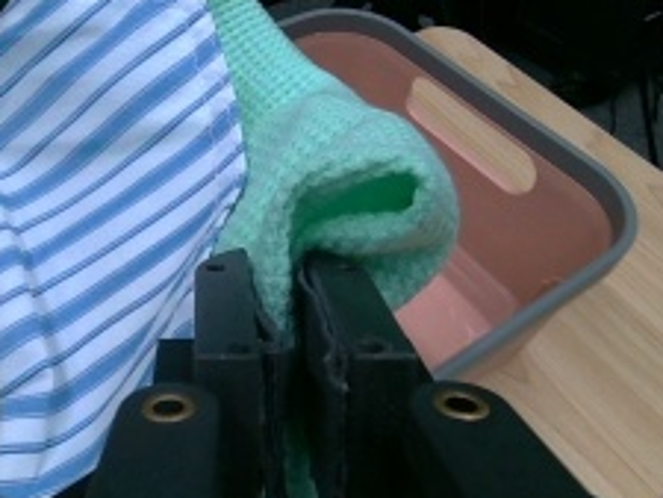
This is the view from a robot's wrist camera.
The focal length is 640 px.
> 350 millimetres: is pixel (195, 81) farther than that from the camera? True or false?
false
> From where the camera stands, is pixel (231, 266) or the striped cloth at (69, 157) closer?
Between pixel (231, 266) and the striped cloth at (69, 157), the one closer to the camera is pixel (231, 266).
> Pixel (411, 89) is how far from the camera (mm)?
Pixel (411, 89) has a depth from the camera of 351 millimetres.
> Which sits in front relative to the camera, pixel (222, 204) or pixel (596, 422)?
Between pixel (222, 204) and pixel (596, 422), the one that comes first in depth is pixel (222, 204).
